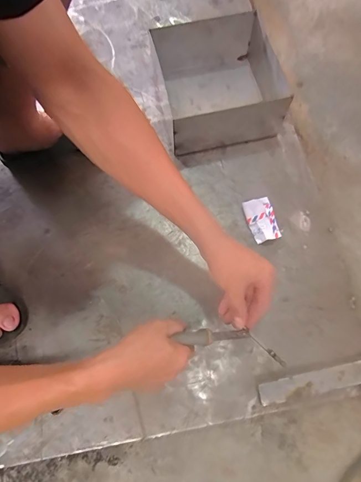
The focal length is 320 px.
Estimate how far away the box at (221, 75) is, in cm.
60.1
